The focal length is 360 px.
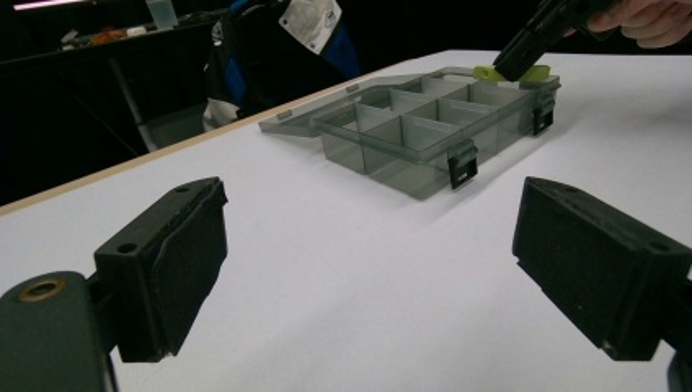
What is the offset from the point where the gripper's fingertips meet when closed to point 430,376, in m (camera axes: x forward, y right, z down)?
(0.039, 0.026, 0.075)

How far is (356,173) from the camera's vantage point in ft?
1.037

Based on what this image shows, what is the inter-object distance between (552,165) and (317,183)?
0.193 metres

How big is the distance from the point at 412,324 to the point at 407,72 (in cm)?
52.0

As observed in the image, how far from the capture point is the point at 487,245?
21.5cm

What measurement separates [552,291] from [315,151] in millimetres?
307

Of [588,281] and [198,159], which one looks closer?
[588,281]

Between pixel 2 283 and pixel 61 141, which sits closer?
pixel 2 283

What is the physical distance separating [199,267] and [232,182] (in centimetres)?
26.7

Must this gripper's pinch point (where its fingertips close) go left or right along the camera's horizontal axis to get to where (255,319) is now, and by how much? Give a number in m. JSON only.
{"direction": "left", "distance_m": 0.059}

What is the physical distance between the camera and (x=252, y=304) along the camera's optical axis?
0.657 ft

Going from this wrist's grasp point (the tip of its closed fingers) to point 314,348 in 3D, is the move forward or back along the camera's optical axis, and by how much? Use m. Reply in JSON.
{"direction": "forward", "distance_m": 0.059}

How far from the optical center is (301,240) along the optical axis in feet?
0.804

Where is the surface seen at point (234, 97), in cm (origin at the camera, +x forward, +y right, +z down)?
(101.5, -32.1, -28.5)

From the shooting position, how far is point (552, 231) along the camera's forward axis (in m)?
0.086

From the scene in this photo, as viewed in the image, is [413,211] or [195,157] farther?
[195,157]

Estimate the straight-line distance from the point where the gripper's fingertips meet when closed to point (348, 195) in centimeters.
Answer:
17.6

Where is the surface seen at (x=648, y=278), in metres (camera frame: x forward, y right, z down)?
(0.063, 0.055, 0.015)

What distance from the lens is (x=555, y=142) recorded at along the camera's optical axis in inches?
12.37

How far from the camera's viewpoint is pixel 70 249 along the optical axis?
27.7 cm

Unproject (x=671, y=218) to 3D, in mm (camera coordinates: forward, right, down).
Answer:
(212, 197, 13)

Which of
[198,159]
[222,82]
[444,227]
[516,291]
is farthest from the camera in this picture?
[222,82]

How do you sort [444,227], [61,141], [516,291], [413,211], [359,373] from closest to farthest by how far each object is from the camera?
[359,373] → [516,291] → [444,227] → [413,211] → [61,141]

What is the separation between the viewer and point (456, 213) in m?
0.247

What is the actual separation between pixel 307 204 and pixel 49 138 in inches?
72.62

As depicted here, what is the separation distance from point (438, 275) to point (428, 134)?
0.426 ft

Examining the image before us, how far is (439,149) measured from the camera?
0.248 metres
